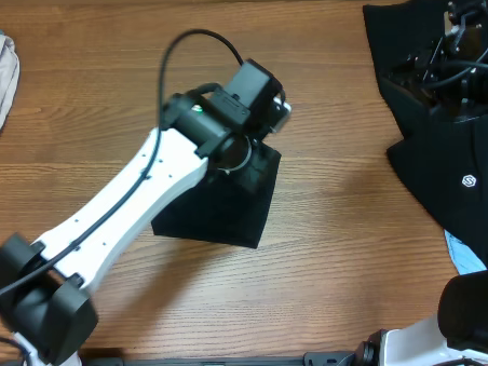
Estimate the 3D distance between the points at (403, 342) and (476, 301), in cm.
21.5
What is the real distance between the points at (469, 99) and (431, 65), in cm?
6.2
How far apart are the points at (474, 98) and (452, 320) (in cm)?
27.1
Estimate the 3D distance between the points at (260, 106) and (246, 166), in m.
0.113
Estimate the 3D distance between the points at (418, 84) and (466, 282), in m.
0.253
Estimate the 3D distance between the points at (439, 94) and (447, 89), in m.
0.014
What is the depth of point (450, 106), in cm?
64.7
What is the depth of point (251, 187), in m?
0.655
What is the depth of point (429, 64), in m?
0.605
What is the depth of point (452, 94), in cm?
61.0
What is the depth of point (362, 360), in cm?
71.1
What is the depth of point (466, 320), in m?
0.456
